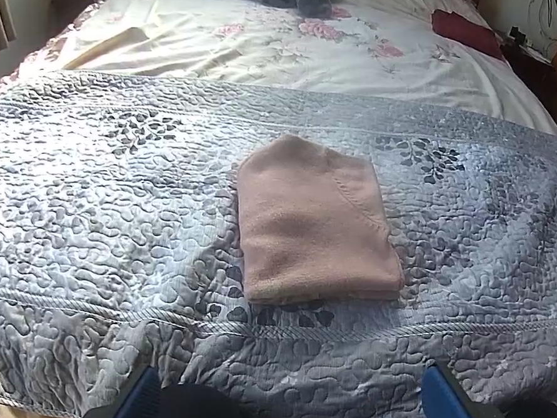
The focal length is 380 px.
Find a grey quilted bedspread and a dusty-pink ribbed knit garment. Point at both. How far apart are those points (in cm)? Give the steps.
Grey quilted bedspread: pixel (63, 239), depth ~ 50.4 cm
Dusty-pink ribbed knit garment: pixel (313, 228), depth ~ 53.5 cm
Gap in the image plane ~ 37.4 cm
Depth gap = 53.5 - 50.4 = 3.1 cm
Distance = sqrt(gap in the image plane**2 + depth gap**2) = sqrt(37.4**2 + 3.1**2) = 37.5 cm
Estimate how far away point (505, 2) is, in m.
1.649
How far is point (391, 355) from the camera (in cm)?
48.4
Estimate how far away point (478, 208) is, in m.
0.667
